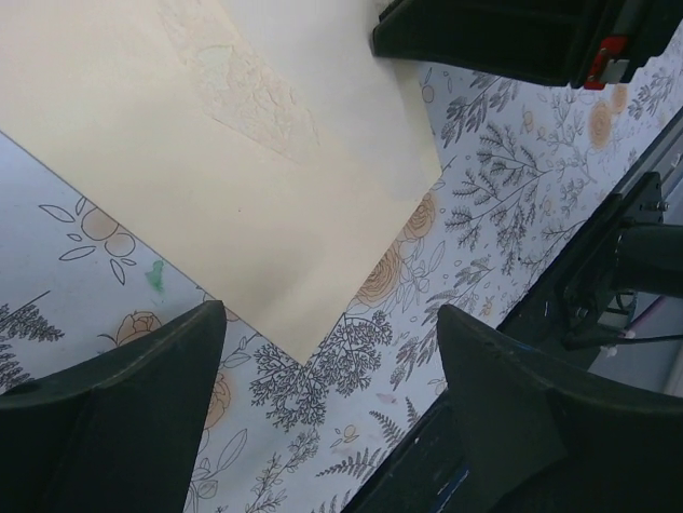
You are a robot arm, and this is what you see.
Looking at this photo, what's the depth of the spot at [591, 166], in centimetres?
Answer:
Looks like 35.4 cm.
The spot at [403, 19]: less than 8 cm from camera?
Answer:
No.
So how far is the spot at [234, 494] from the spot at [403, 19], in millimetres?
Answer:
My estimate is 220 mm.
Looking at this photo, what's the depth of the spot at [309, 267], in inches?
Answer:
The depth is 7.8 in.
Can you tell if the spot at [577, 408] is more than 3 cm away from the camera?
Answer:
Yes.
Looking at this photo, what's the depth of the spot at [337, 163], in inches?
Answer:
The depth is 7.9 in.
